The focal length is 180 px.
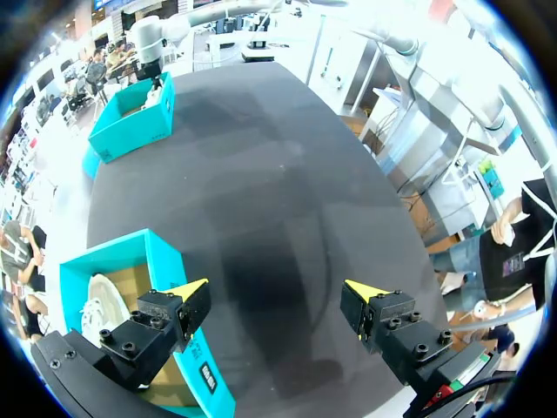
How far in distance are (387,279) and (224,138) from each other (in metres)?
0.611

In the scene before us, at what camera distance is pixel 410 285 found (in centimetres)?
37.8

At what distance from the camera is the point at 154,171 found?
1.460ft

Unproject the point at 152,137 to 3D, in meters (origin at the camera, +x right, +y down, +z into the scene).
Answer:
(-0.418, -0.256, 0.478)

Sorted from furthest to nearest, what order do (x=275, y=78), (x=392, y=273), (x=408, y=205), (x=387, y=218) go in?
(x=408, y=205)
(x=275, y=78)
(x=387, y=218)
(x=392, y=273)

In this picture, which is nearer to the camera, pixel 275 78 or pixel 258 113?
pixel 258 113

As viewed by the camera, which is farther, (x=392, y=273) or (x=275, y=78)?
(x=275, y=78)

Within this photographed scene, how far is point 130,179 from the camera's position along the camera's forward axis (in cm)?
42.3

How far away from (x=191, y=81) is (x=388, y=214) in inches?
42.52

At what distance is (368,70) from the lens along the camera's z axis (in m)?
1.430

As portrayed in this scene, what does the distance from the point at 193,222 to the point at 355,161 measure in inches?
19.96

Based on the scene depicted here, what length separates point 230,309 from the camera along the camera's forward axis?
323mm

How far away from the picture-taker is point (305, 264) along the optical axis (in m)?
0.383

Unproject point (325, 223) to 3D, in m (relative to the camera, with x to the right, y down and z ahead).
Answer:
(0.117, 0.024, 0.432)

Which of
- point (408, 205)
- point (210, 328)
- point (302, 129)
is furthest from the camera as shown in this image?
point (408, 205)

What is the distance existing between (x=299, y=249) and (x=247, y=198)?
0.559 ft

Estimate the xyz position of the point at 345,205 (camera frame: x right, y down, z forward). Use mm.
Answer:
(179, -21, 462)

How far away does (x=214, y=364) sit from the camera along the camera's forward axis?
25.9 cm

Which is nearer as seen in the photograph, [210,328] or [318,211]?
[210,328]

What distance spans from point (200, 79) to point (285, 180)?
0.801 metres

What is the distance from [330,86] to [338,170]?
270.2 cm

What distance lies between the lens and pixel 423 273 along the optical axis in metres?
0.396

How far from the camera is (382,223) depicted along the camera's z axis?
45.2cm
